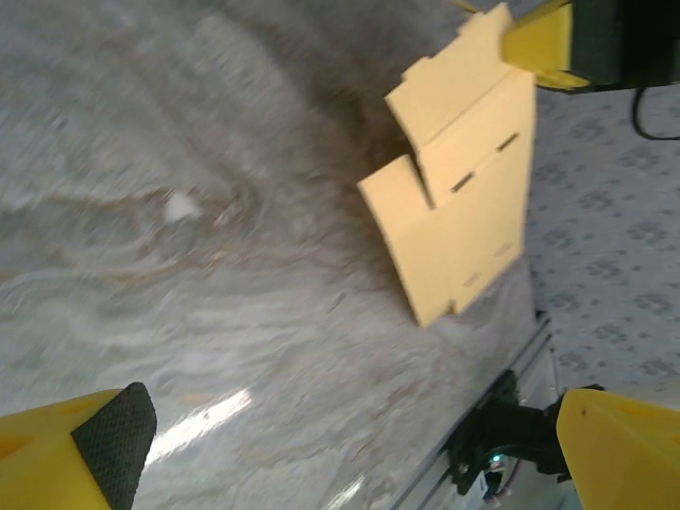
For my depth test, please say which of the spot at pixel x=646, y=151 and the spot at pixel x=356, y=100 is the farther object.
the spot at pixel x=646, y=151
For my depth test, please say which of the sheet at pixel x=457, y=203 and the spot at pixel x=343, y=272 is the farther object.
the spot at pixel x=343, y=272
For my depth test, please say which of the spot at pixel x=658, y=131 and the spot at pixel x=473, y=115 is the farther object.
the spot at pixel x=658, y=131
